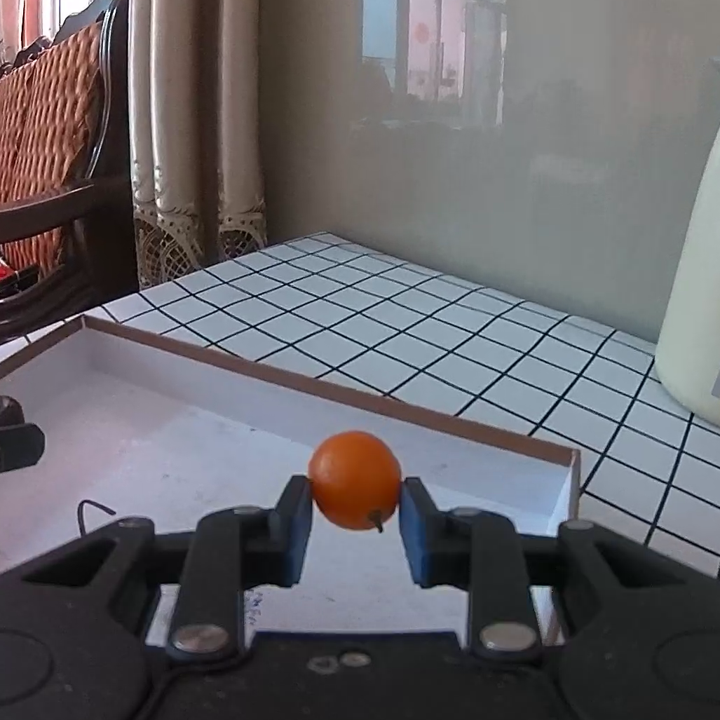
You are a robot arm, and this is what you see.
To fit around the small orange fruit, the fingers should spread 0.024 m.
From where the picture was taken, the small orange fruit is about 0.135 m away.
